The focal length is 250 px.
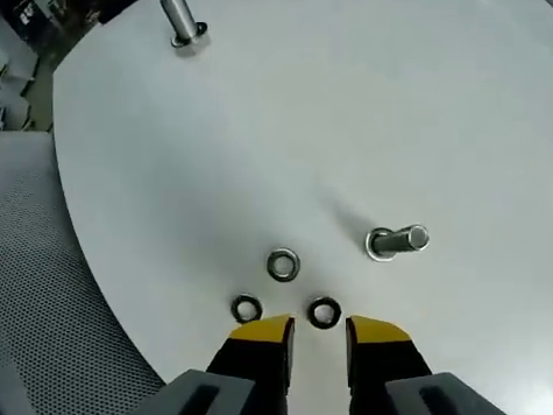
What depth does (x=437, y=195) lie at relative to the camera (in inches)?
5.34

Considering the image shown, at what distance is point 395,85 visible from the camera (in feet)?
0.509

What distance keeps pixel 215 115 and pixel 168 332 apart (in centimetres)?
15.8

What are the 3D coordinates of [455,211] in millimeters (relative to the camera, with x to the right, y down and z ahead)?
(118, 3, 132)

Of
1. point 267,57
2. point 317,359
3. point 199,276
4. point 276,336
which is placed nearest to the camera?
point 276,336

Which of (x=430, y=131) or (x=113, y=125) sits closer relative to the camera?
(x=430, y=131)

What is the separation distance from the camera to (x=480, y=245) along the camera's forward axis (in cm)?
12.4

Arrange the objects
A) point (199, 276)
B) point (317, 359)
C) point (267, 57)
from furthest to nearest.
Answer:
point (267, 57) → point (199, 276) → point (317, 359)

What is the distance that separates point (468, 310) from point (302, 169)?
5.87 inches

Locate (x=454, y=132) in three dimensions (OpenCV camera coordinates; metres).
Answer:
(0.130, -0.057, 0.142)

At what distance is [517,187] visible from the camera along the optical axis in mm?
125

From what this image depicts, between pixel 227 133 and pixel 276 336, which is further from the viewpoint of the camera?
pixel 227 133

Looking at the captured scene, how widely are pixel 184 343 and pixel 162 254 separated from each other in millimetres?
62

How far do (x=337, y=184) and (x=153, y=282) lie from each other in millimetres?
141

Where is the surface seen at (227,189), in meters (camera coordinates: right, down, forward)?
(-0.031, -0.012, 0.156)

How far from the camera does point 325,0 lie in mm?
186

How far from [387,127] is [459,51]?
14.2 cm

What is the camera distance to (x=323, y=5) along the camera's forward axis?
18.5 centimetres

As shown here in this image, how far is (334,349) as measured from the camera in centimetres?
12.8

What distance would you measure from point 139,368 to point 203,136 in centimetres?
18.6

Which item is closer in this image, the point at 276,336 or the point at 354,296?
the point at 276,336

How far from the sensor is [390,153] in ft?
0.478

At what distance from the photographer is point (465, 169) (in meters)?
0.135
